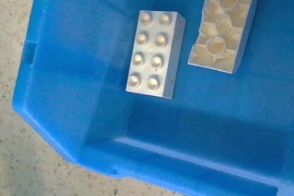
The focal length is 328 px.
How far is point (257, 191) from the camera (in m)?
0.189
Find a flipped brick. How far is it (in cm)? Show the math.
Position in the image: (223, 35)
Endpoints: (203, 16), (249, 29)
Apparent size = sqrt((249 - 203)^2 + (29 - 16)^2) = 48 px
Real size: about 3.3 cm
Depth = focal length * real size / apparent size = 328 * 3.3 / 48 = 22.5 cm
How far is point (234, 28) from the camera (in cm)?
21.8
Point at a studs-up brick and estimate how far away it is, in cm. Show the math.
Position in the image: (154, 54)
Endpoints: (148, 95), (163, 11)
Apparent size = sqrt((163 - 148)^2 + (95 - 11)^2) = 85 px
Real size: about 6.3 cm
Depth = focal length * real size / apparent size = 328 * 6.3 / 85 = 24.3 cm
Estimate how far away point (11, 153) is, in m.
0.329
